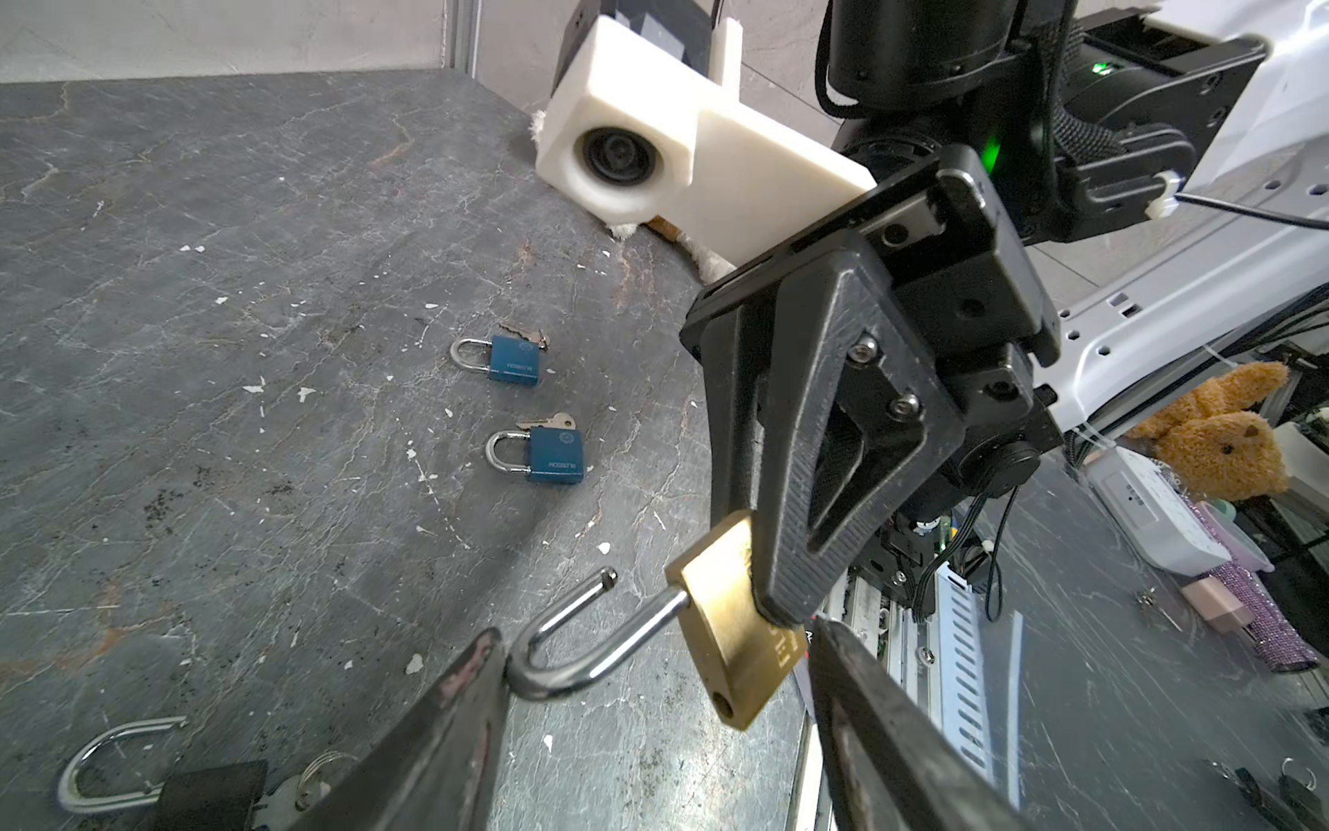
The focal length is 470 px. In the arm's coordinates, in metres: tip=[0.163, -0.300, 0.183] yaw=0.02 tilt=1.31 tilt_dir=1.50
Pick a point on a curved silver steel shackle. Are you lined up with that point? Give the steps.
Curved silver steel shackle: at (579, 668)
Going straight down, the gripper lands at: (529, 813)
Offset right in the image ≈ -0.017 m, after correcting for the viewing angle (in raw pixels, the point is right of the landing spot)
Offset up in the image ≈ -0.004 m
Image right, in the arm's axes = (cos(yaw), sin(yaw)) = (cos(0.02), sin(0.02)) = (1.000, 0.020)
Image up, in the arm's axes = (-sin(yaw), cos(yaw)) = (-0.020, 1.000)
Move = offset right × image right + offset up × image up = -0.017 × (1.000, 0.020) + (-0.004) × (-0.020, 1.000) = (-0.017, -0.004) m
New position = tip + move = (0.163, -0.300) + (-0.017, -0.004) = (0.146, -0.304) m
Length of the move = √((-0.017)² + (-0.004)²) = 0.017 m
Lined up (within 0.02 m)? 0.017 < 0.02, so yes
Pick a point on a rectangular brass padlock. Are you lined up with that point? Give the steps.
Rectangular brass padlock: at (733, 647)
Going straight down, the gripper lands at: (529, 813)
Offset right in the image ≈ 0.016 m
Offset up in the image ≈ 0.004 m
Image right, in the arm's axes = (cos(yaw), sin(yaw)) = (cos(0.02), sin(0.02)) = (1.000, 0.020)
Image up, in the arm's axes = (-sin(yaw), cos(yaw)) = (-0.020, 1.000)
Move = offset right × image right + offset up × image up = 0.016 × (1.000, 0.020) + 0.004 × (-0.020, 1.000) = (0.016, 0.004) m
New position = tip + move = (0.163, -0.300) + (0.016, 0.004) = (0.179, -0.296) m
Length of the move = √(0.016² + 0.004²) = 0.016 m
Lined up (within 0.02 m)? 0.016 < 0.02, so yes
